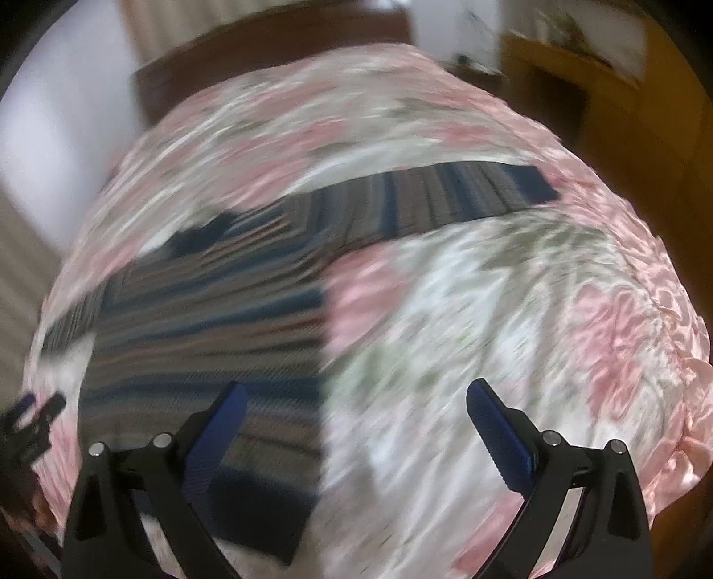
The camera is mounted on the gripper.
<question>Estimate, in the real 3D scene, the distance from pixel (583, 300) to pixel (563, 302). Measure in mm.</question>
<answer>34 millimetres.</answer>
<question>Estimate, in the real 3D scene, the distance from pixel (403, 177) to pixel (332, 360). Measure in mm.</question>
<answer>318 millimetres.</answer>
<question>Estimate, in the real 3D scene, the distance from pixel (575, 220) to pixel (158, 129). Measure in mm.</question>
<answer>1651 millimetres.</answer>
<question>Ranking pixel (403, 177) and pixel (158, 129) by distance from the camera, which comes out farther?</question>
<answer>Pixel (158, 129).</answer>
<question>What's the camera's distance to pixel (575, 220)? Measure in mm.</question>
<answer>307 millimetres.</answer>
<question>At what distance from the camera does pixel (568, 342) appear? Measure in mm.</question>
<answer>224 millimetres.</answer>
